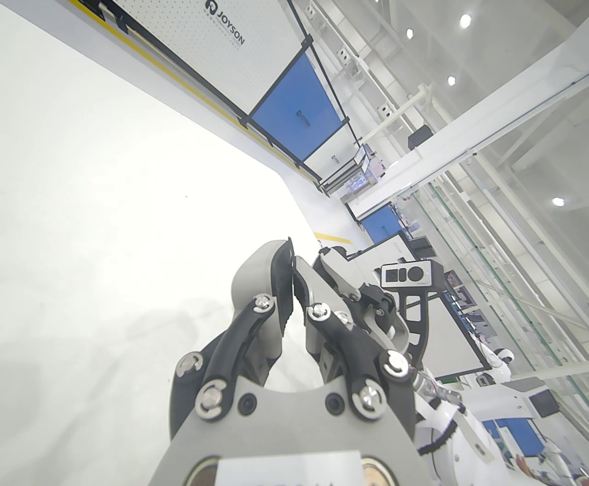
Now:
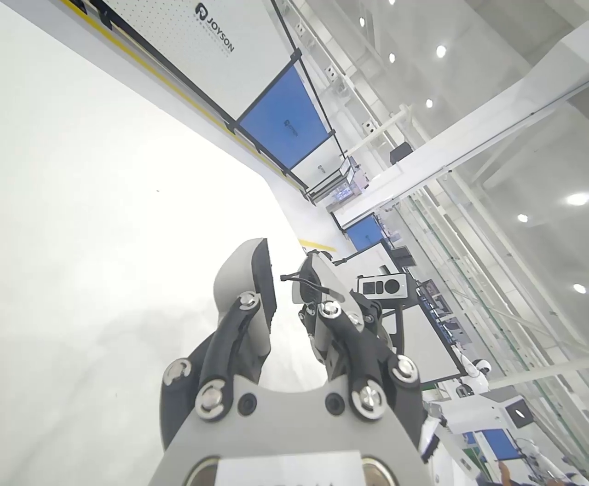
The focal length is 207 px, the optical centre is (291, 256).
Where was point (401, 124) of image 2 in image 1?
[419, 106]
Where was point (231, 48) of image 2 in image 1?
[241, 41]
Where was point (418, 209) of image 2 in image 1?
[438, 196]
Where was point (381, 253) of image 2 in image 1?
[399, 245]
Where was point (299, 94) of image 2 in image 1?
[311, 82]
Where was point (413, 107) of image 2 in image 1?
[433, 87]
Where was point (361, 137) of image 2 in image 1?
[376, 123]
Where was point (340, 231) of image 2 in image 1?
[355, 222]
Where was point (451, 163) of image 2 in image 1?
[475, 145]
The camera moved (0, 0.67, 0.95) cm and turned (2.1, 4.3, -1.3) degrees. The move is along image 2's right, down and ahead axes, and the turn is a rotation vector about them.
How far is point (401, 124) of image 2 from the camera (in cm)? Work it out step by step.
Match in image 1: (419, 106)
Lens distortion: small
With the camera's turn undone = (419, 106) rotated by (-2.1, -4.3, 1.3) degrees = (399, 126)
Disparity in x = 399 - 401 = -2 px, too small to triangulate
Depth by eye ≈ 436.1 cm
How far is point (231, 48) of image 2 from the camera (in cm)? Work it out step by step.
Match in image 1: (241, 41)
Lens distortion: small
With the camera's turn undone = (241, 41) rotated by (-2.1, -4.3, 1.3) degrees = (231, 51)
Disparity in y = 51 - 48 = 3 px, too small to triangulate
Depth by eye ≈ 168.5 cm
